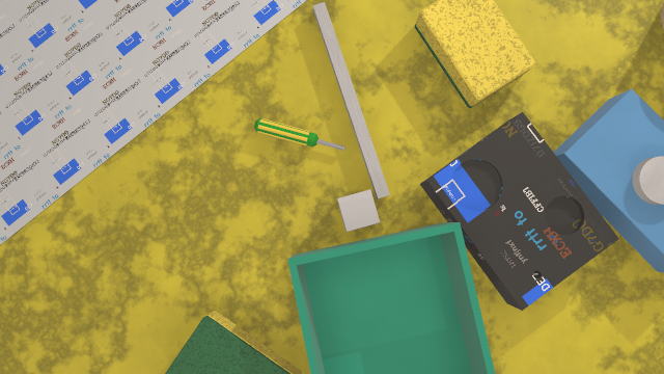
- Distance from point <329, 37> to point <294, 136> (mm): 113
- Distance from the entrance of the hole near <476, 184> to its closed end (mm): 4
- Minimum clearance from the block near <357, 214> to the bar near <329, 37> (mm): 6
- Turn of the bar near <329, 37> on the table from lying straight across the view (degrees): 72
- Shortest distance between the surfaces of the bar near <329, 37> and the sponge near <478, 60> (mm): 87
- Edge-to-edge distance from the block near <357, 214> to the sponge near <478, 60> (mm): 142
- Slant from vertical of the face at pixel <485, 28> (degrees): 90
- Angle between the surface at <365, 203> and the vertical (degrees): 90
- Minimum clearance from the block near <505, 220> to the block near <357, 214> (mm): 55
